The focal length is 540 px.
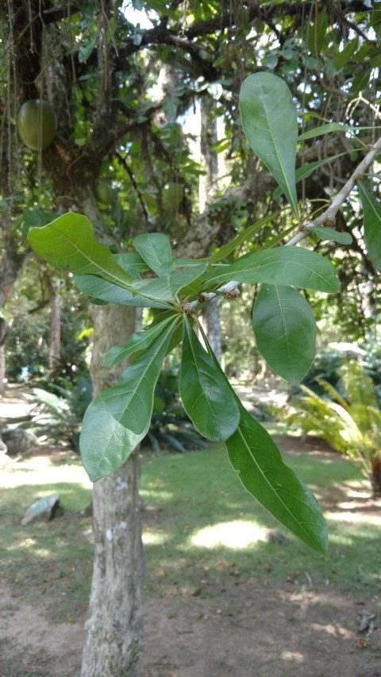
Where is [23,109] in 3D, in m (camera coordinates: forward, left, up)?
(2.31, 0.72, 0.98)

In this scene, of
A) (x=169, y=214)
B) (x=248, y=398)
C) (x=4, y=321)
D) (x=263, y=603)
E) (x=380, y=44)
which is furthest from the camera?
(x=248, y=398)

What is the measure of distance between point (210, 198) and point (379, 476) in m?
3.77

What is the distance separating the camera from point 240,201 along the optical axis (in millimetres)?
2625

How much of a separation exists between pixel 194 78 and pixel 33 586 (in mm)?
3498

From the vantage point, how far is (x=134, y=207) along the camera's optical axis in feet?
10.1

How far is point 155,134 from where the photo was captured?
9.50 feet

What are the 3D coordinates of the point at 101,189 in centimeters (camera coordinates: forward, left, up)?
(273, 45, 75)

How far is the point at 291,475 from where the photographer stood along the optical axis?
690 millimetres

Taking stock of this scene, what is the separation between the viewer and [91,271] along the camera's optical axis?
2.22 feet

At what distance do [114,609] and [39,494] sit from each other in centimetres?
374

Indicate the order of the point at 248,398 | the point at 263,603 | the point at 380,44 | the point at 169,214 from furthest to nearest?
the point at 248,398
the point at 263,603
the point at 169,214
the point at 380,44

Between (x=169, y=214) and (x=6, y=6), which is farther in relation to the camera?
(x=169, y=214)

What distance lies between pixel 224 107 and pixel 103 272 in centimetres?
243

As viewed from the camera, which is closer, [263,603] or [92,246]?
[92,246]

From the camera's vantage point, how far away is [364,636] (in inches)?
130

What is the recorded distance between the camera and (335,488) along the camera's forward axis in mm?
6273

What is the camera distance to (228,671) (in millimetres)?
2971

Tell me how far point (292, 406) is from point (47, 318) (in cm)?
1165

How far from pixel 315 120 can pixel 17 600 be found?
353 centimetres

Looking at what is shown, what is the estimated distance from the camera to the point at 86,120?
3.07 meters

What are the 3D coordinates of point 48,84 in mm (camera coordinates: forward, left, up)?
(2336, 613, 1100)

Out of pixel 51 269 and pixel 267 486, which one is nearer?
pixel 267 486
